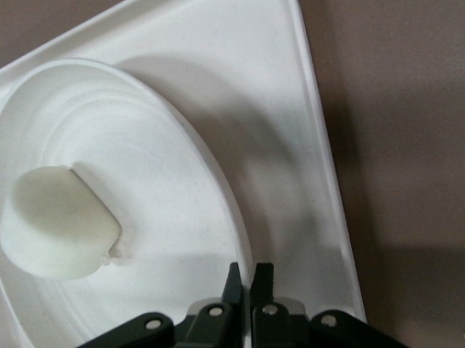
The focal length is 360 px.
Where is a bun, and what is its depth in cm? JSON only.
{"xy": [57, 223], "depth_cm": 17.7}
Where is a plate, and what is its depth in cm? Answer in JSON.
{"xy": [172, 198], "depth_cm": 17.7}
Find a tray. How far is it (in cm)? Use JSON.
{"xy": [255, 41], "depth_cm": 15.6}
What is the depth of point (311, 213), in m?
0.157
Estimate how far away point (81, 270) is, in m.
0.185
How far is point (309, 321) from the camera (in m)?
0.118
